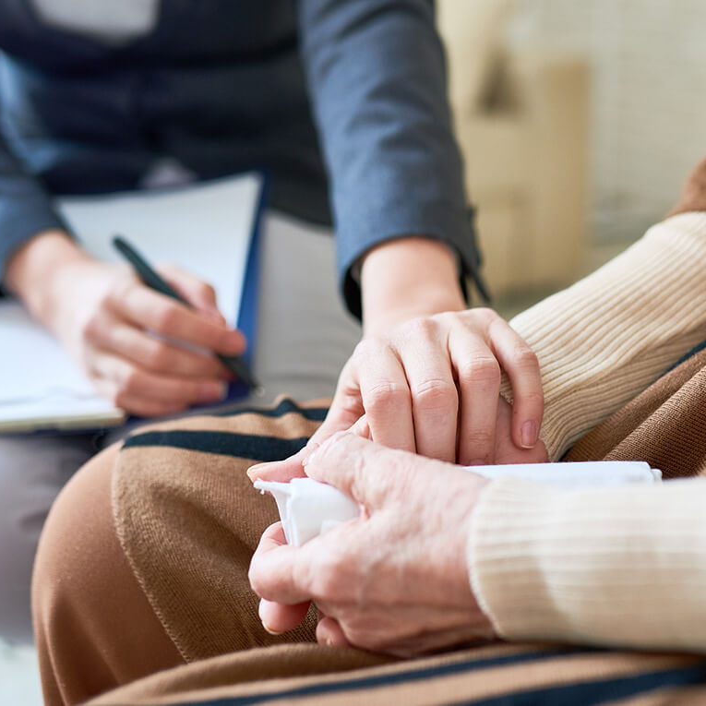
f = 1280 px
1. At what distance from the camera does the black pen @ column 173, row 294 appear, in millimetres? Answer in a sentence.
The camera is separated from the black pen @ column 173, row 294 by 852 millimetres.
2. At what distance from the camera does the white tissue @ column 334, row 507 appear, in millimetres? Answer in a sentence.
The camera is separated from the white tissue @ column 334, row 507 by 592 millimetres.
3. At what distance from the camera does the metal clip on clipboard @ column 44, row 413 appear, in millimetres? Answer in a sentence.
The camera is separated from the metal clip on clipboard @ column 44, row 413 by 824 millimetres.
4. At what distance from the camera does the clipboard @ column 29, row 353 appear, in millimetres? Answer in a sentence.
The camera is separated from the clipboard @ column 29, row 353 by 892 millimetres.
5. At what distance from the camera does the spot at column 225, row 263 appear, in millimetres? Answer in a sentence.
The camera is separated from the spot at column 225, row 263 by 937 millimetres.
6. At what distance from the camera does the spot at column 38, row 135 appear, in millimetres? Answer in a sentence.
The camera is separated from the spot at column 38, row 135 by 1065 millimetres.
